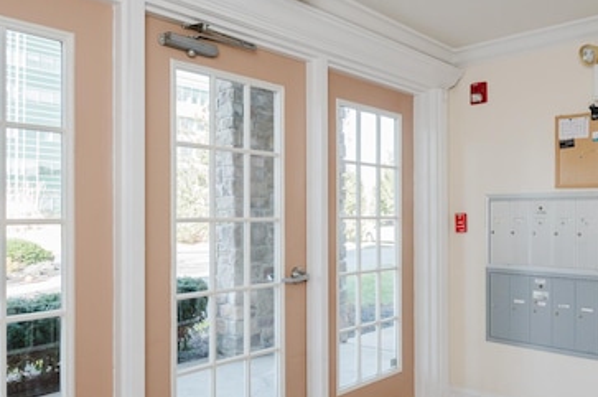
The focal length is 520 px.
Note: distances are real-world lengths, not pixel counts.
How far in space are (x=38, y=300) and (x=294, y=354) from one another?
121 centimetres

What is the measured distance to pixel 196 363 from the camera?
2.35 metres

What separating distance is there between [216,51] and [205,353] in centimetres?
132

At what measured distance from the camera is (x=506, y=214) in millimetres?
3215

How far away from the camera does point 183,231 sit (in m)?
2.33

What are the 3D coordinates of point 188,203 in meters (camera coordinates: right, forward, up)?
(-0.46, 2.35, -0.02)

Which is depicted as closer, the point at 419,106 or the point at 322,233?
the point at 322,233

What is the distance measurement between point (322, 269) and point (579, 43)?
2.02 metres

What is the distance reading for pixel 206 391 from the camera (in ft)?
7.77

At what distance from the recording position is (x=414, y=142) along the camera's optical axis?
3436 mm

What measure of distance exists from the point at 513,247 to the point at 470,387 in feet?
3.36

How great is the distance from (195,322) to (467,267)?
6.38 feet

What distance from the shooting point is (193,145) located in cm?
236

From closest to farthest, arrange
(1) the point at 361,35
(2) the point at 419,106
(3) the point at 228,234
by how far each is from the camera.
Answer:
(3) the point at 228,234
(1) the point at 361,35
(2) the point at 419,106

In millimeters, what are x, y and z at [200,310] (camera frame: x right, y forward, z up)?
(-413, 2367, -488)

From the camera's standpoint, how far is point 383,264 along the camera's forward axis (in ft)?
10.6

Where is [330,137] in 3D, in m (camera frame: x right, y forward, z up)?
(0.18, 2.91, 0.34)

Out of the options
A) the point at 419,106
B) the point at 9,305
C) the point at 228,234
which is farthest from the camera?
the point at 419,106

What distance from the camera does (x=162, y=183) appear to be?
226cm

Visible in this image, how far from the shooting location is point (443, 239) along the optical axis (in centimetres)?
345

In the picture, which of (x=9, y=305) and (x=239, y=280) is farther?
(x=239, y=280)

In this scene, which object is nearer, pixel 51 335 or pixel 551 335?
pixel 51 335

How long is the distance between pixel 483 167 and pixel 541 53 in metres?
0.80
